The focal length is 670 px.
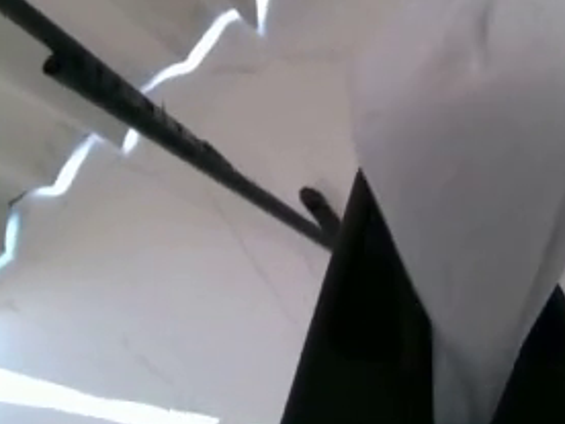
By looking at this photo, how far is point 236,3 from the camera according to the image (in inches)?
57.96

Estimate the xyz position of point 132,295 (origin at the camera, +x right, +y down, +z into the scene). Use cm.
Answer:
(-30.4, 17.1, 142.5)

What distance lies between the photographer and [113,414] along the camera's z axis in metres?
1.35

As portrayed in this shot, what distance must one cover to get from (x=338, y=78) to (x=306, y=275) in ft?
1.34

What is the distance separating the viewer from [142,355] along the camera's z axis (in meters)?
1.37

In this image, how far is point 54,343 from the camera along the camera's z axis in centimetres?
147.7

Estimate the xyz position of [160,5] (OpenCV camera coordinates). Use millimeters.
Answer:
(-257, -444, 1433)

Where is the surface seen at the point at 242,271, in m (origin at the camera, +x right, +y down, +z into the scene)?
(-0.073, 0.115, 1.323)

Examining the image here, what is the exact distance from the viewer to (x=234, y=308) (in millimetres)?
1308

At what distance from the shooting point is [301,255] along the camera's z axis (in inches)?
50.22

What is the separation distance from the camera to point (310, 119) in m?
1.37

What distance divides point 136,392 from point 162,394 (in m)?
0.06

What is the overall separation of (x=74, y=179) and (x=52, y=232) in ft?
0.43

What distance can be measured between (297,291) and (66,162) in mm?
688

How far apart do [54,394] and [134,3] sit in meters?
0.82

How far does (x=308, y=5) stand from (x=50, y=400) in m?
0.99

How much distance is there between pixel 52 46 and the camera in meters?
0.59

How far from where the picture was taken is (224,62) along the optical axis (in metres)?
1.52
